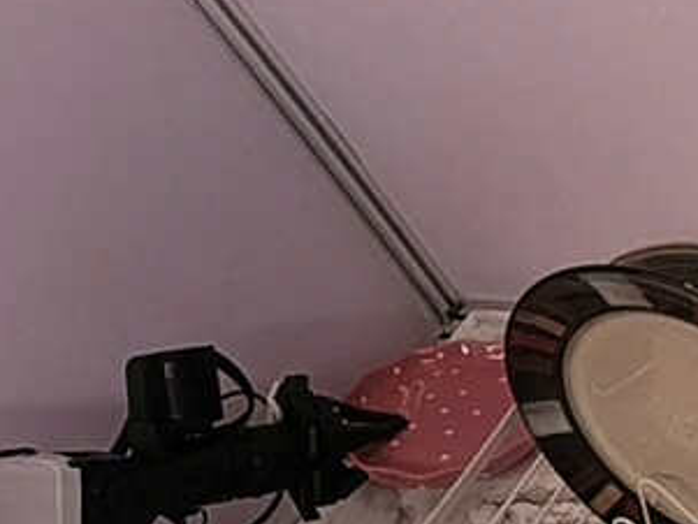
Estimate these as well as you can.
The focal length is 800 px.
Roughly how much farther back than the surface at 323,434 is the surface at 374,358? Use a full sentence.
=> Taking the surface at 323,434 as the reference, the surface at 374,358 is farther away by 28.5 centimetres.
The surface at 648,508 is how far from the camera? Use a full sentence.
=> From where the picture was taken, the surface at 648,508 is about 43.5 centimetres away.
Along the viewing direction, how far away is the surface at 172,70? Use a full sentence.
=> The surface at 172,70 appears at a camera distance of 78.3 centimetres.
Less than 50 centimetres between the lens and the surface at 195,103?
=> no
